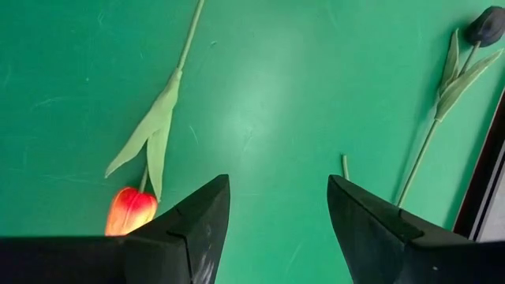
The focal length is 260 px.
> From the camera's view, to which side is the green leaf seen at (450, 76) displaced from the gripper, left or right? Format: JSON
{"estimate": "right"}
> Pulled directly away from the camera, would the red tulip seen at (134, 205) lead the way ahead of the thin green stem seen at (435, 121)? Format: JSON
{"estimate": "no"}
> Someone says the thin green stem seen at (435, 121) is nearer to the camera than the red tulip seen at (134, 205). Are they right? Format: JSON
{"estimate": "no"}
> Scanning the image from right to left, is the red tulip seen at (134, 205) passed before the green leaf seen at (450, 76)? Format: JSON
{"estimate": "no"}
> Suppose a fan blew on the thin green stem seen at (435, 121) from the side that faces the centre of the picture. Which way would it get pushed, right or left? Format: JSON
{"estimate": "right"}
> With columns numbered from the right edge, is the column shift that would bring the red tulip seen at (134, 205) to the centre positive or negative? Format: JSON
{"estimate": "negative"}
